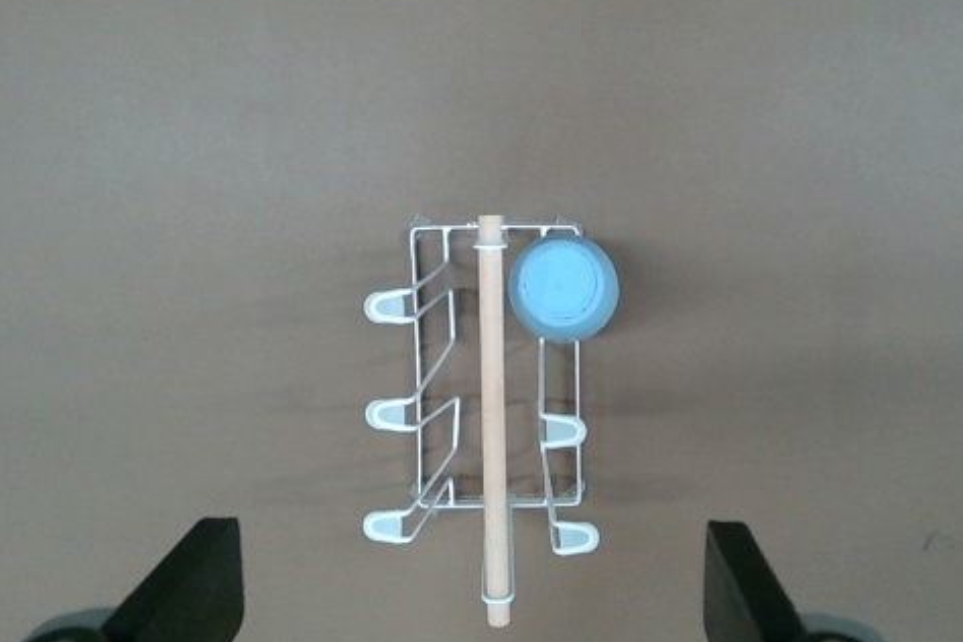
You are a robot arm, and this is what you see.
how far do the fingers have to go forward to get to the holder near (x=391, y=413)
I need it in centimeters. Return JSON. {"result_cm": 31.8}
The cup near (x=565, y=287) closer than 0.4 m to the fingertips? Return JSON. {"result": true}
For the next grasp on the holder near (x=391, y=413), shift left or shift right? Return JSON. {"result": "left"}
